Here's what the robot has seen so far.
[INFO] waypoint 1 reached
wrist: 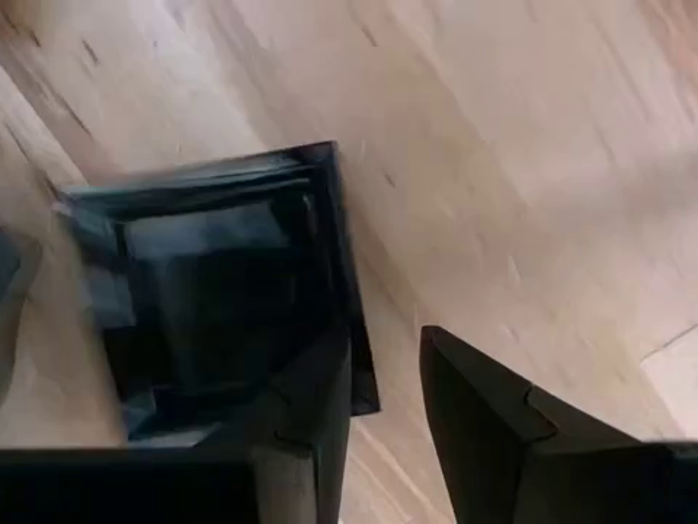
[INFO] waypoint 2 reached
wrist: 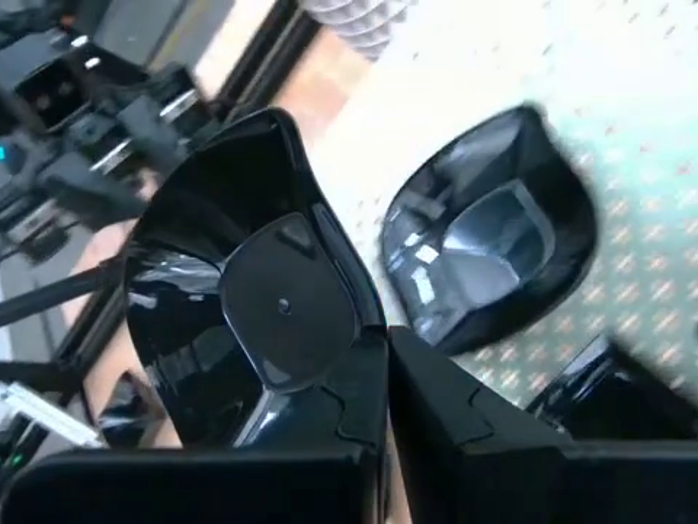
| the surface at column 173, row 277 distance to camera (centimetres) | 13.9 |
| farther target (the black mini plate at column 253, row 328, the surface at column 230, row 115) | surface at column 230, row 115 |
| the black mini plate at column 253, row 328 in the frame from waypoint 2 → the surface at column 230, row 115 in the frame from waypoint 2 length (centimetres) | 48.7 |
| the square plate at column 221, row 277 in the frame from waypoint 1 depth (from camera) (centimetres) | 12.2 |
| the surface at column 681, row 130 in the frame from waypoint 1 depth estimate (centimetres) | 11.0 |
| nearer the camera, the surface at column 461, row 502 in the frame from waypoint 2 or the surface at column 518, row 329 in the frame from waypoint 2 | surface at column 461, row 502 in the frame from waypoint 2 |
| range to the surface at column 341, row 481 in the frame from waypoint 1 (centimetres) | 8.6 |
